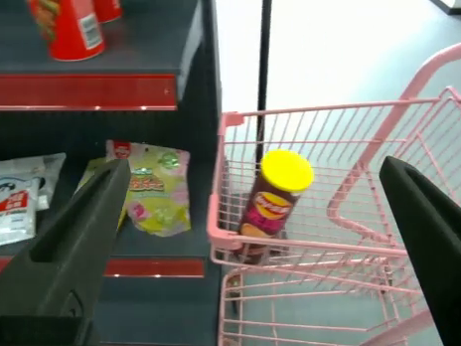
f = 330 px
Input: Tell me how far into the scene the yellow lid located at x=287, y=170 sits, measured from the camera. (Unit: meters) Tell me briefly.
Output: Along the camera's viewing axis, the yellow lid located at x=287, y=170 is 0.409 m out.
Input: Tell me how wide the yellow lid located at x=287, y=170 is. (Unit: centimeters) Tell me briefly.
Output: The real-world width of the yellow lid located at x=287, y=170 is close to 6.6 cm.
